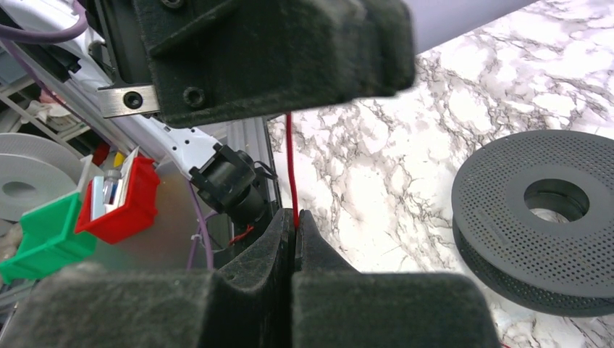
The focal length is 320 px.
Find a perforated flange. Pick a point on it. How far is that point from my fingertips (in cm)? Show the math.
Where the fingertips would meet: at (297, 216), depth ≈ 14.9 cm
Perforated flange: at (544, 170), depth ≈ 34.6 cm
Forward = object depth − fingertip depth = 34.6 − 14.9 = 19.7 cm
Right of the fingertips ≈ 26.8 cm
Down from the fingertips ≈ -2.6 cm
Distance = √(forward² + right² + down²) = √(19.7² + 26.8² + (-2.6)²) = 33.4 cm
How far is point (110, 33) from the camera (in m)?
0.106
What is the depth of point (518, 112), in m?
0.484
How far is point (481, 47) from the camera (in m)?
0.606
